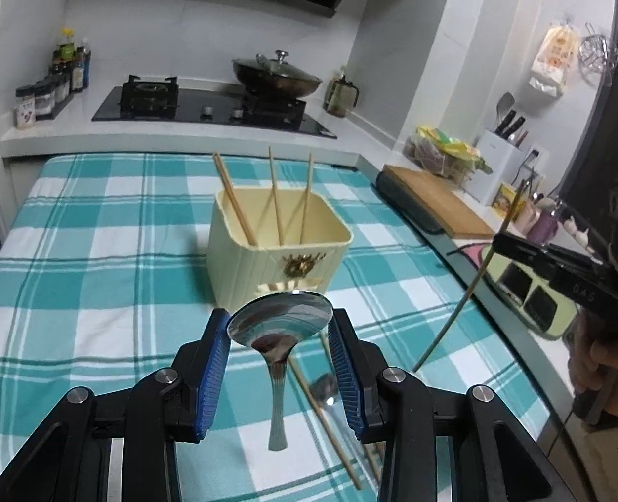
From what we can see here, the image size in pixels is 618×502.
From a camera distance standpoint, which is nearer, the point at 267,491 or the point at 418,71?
the point at 267,491

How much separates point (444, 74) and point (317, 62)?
58.4cm

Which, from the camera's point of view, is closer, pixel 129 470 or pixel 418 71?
pixel 129 470

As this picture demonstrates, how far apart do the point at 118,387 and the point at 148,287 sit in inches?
5.95

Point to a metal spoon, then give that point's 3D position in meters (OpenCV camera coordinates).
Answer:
[277, 333], at (-0.012, 0.032, 0.116)

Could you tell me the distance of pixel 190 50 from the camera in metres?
0.95

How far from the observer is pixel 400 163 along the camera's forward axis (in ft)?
3.21

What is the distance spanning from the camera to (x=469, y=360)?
45.0cm

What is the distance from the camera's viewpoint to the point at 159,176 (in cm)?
58.0

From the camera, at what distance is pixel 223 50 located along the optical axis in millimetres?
1010

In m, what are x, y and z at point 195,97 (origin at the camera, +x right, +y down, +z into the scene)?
(-0.390, -0.543, 0.925)

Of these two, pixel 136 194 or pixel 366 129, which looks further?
pixel 366 129

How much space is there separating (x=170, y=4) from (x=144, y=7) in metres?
0.10

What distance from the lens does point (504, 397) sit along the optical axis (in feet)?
1.31

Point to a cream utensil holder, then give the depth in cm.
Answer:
(278, 252), 32.8 cm

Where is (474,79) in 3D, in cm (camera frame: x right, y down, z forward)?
(64.7, -63.2, 89.6)

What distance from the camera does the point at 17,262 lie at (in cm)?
29.7

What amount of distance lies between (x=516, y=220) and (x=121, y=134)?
124.9 cm

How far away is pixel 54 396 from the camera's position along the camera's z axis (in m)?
0.21
